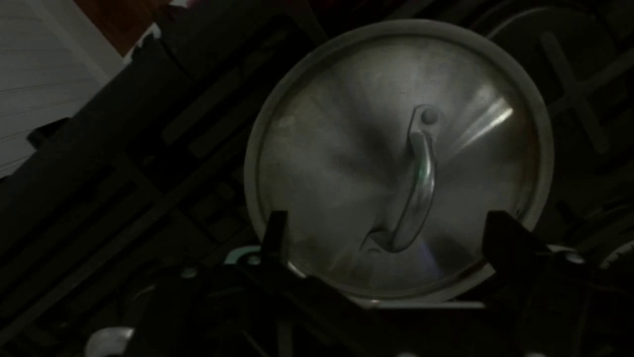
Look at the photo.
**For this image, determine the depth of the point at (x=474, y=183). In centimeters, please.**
23.1

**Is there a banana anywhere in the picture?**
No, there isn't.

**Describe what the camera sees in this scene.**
A round, shiny metal lid with a curved metal handle sits among dark stovetop grates. The image is dim, and the dark jaws of a gripper reach in from the bottom edge. A patch of pale, lined surface shows in the upper left corner.

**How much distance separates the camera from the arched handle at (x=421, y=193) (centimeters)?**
19.0

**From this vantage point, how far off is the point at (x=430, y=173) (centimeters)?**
19.2

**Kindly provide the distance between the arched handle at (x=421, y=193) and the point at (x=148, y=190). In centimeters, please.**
18.1

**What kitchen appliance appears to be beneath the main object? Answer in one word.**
Stove

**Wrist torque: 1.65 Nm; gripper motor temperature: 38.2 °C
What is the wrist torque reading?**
The wrist torque is 1.65 Nm.

